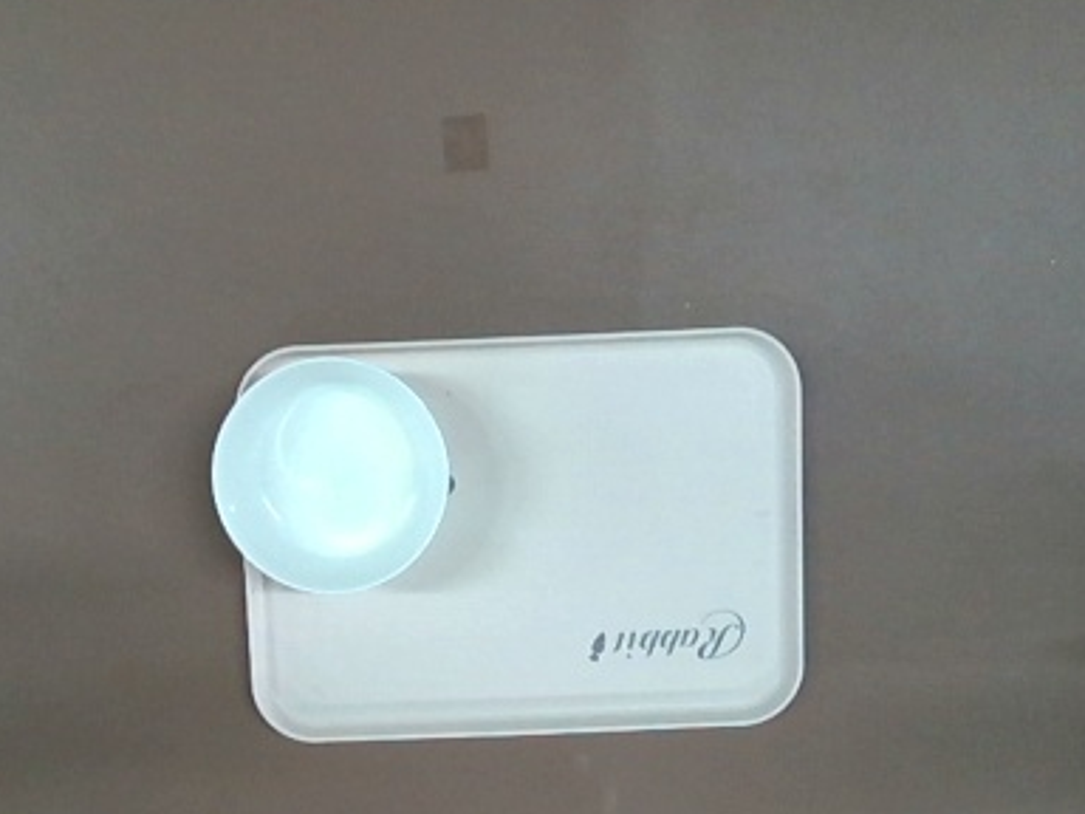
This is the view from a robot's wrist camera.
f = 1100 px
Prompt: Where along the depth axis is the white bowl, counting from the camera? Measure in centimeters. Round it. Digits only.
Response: 58

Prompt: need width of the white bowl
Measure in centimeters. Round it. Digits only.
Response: 12

